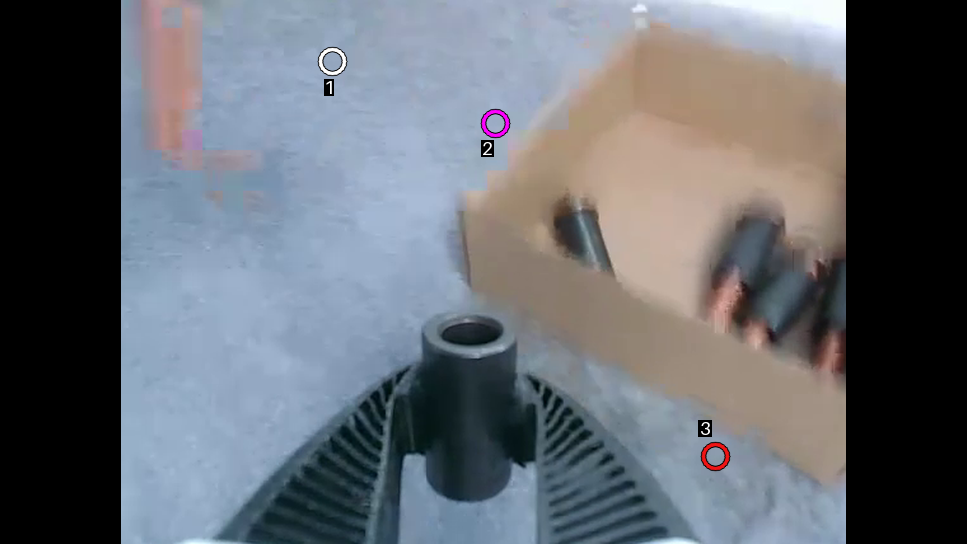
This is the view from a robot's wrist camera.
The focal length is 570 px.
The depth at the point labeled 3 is 194 millimeters.
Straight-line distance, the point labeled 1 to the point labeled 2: 131 millimeters.
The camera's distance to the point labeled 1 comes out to 384 millimeters.
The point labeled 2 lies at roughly 330 millimeters from the camera.
